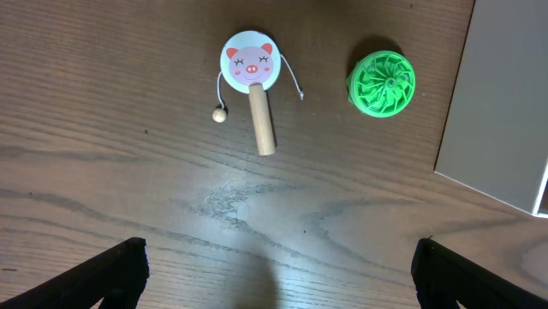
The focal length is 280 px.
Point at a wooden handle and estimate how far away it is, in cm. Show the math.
Position in the image: (258, 94)
Edges: (255, 84), (268, 155)
Size in pixels = sqrt((268 - 255)^2 + (155 - 84)^2) = 72 px
Physical size: about 5.9 cm
Depth = focal length * physical size / size in pixels = 280 * 5.9 / 72 = 22.9 cm
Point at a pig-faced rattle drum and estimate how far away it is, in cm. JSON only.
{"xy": [252, 57], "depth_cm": 22.6}
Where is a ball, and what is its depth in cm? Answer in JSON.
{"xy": [219, 112], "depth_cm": 23.7}
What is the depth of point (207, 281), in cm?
27.6
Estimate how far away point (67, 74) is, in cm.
23.6
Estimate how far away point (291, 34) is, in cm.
23.4
